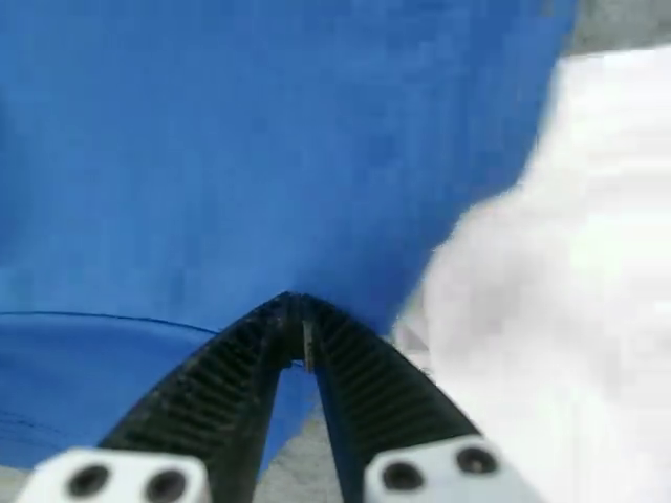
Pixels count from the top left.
(1) Camera distance of the white shirt near (566,262)?
Solution: 13.1 cm
(2) Depth reading at the spot at pixel (449,344)?
Solution: 14.5 cm
(3) Tell me if the spot at pixel (579,345) is farther away than the spot at pixel (568,116). Reply YES or NO.
Solution: YES
(4) If I drew a straight line from the white shirt near (566,262) to the spot at pixel (553,220), how long would it be?
Solution: 1.3 cm
